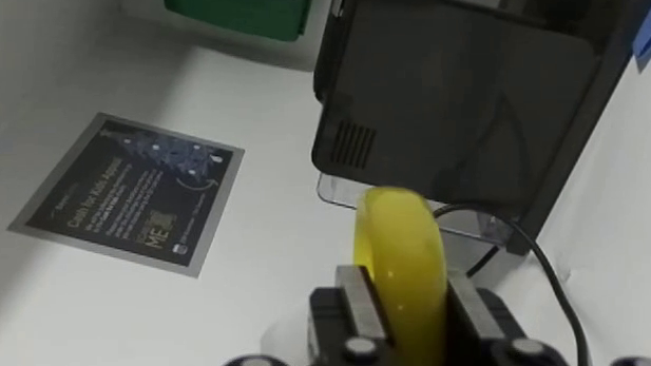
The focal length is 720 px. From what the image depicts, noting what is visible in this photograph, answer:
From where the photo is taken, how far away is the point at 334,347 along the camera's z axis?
0.126 metres

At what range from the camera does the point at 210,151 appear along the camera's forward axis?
1.054 m

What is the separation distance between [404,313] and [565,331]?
1.645 feet

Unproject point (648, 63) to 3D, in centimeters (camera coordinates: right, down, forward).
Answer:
(25.5, -9.4, 60.9)

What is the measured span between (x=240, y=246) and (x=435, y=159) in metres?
0.297

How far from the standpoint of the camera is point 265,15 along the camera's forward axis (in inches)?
50.50

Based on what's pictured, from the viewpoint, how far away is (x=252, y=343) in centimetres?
75.7

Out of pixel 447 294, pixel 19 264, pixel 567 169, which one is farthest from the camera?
pixel 19 264

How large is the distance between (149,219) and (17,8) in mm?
325

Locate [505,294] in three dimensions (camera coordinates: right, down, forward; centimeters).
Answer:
(18.9, 11.9, 77.8)

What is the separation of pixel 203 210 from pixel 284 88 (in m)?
0.424

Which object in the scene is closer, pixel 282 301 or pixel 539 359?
pixel 539 359

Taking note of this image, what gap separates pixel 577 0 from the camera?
0.718 meters

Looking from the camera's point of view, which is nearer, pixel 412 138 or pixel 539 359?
pixel 539 359

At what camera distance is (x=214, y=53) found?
1.340 meters

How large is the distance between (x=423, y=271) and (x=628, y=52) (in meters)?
0.552

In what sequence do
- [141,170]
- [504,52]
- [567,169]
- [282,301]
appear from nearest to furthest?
[504,52]
[567,169]
[282,301]
[141,170]

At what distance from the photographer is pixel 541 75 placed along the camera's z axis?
0.659 m

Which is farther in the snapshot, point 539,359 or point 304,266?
point 304,266

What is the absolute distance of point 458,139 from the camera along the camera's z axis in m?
0.691

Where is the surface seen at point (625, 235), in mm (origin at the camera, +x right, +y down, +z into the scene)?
(222, 40, 560)

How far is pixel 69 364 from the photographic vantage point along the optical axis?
667mm

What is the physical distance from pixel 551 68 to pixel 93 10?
0.848m
